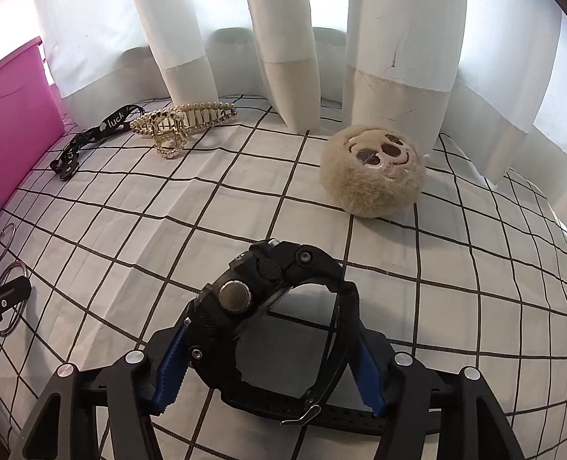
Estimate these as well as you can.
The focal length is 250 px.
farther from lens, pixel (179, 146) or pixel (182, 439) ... pixel (179, 146)
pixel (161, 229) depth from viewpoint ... 15.4 cm
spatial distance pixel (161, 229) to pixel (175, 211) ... 1.7 cm
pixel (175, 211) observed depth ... 16.3 cm
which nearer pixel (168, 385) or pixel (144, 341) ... pixel (168, 385)
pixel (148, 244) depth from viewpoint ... 14.7 cm
